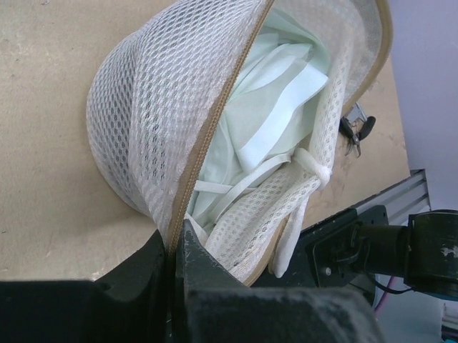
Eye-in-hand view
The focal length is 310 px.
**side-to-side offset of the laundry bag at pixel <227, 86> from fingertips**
right: 2.0 centimeters

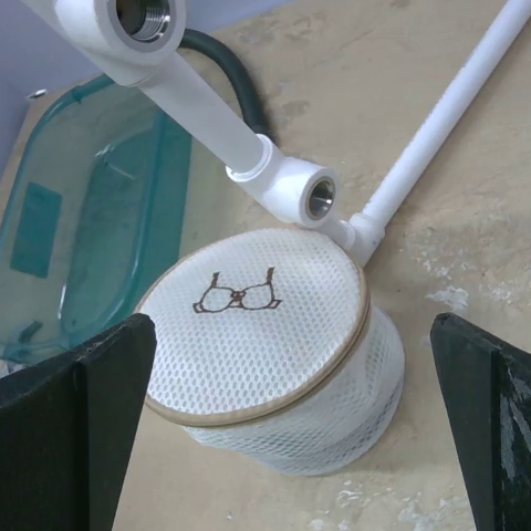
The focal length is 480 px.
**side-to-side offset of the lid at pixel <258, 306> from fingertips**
left: 2.2 centimeters

